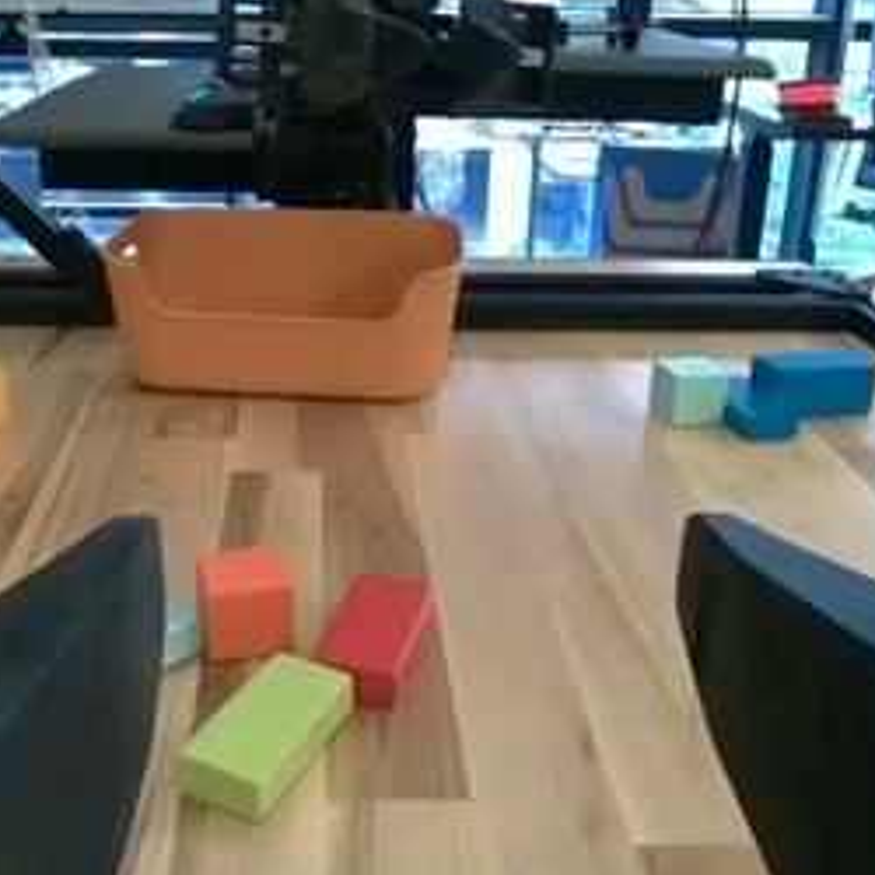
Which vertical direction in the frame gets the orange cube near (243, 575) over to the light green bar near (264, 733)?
down
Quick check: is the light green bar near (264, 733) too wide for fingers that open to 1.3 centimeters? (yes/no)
yes
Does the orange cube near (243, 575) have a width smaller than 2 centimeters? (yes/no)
no
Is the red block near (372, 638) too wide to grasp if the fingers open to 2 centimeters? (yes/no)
yes
